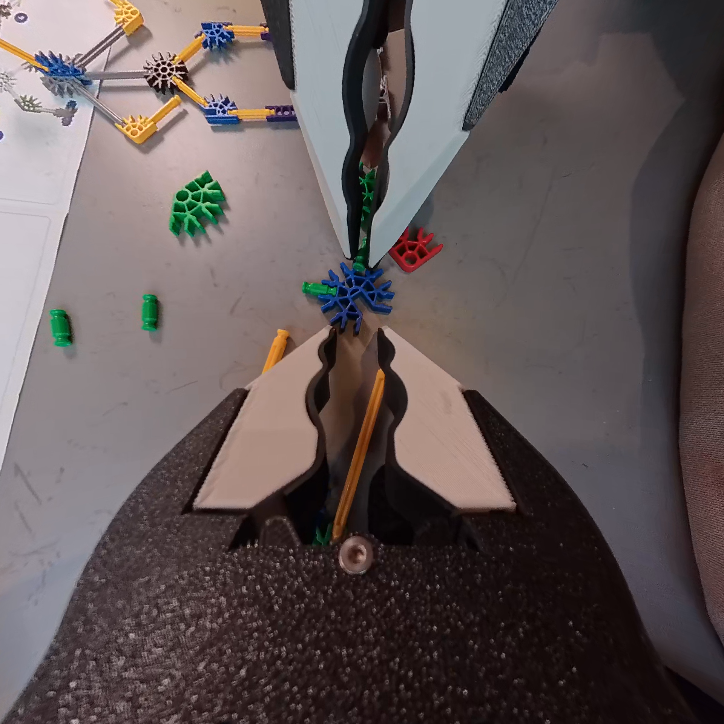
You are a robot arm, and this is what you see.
What depth does the camera see pixel (695, 258) at? (Unit: m) Format: JSON Answer: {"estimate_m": 0.153}
Give the depth of pixel (85, 483) relative to the camera. (Unit: m) Format: JSON Answer: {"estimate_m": 0.139}
Please tell me the depth of pixel (221, 459) as seen from the camera. (Unit: m) Format: JSON Answer: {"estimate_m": 0.073}
Find the depth of pixel (156, 82). (Unit: m) Format: JSON Answer: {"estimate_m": 0.166}
Based on this photo, what's the distance between pixel (221, 459) and pixel (176, 82)? (Unit: m) Format: JSON Answer: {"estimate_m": 0.211}
